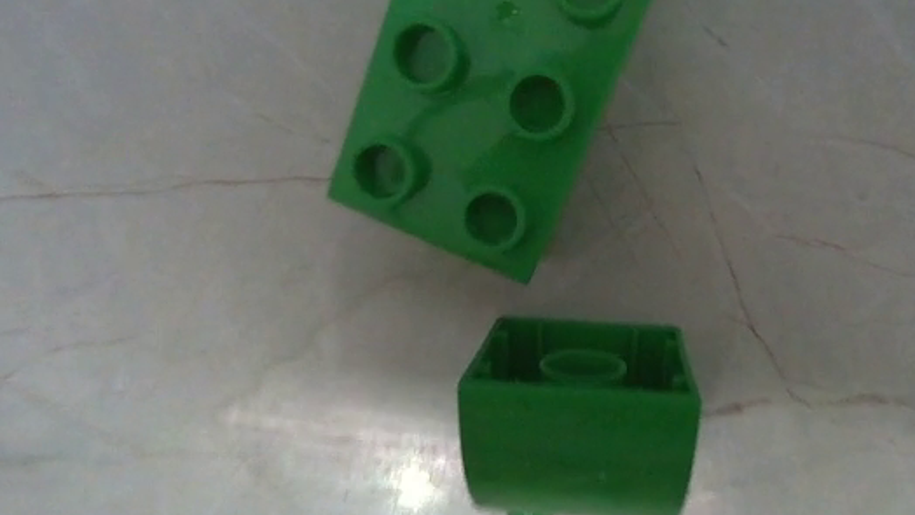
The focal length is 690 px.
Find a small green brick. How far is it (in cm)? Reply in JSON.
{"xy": [578, 426], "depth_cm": 8.9}
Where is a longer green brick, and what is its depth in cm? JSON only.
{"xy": [507, 65], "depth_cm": 9.0}
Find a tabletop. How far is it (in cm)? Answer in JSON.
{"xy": [908, 144], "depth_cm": 10.5}
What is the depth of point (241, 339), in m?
0.124
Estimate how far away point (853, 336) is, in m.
0.113
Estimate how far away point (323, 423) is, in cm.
12.6
